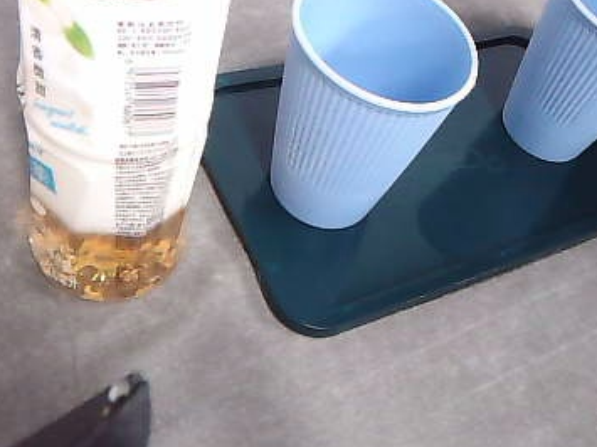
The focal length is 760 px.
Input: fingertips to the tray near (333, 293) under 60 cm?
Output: yes
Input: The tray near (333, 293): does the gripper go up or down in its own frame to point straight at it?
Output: down
